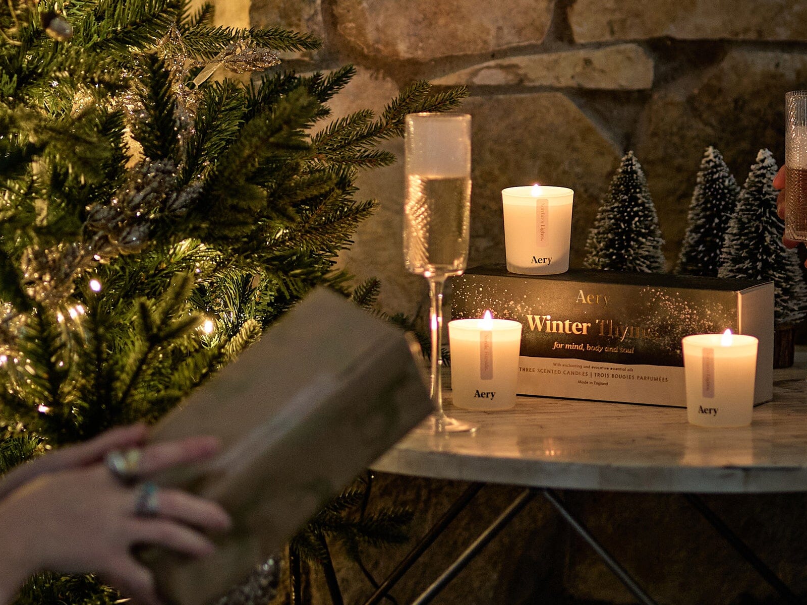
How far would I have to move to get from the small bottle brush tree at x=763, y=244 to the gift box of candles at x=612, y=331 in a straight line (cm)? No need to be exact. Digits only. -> 23
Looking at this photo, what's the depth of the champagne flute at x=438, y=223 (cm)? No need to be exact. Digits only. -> 105
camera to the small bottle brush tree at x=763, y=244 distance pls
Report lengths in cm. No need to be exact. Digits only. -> 130
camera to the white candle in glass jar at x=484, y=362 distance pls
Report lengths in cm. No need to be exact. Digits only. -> 114
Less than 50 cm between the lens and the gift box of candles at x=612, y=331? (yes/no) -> No
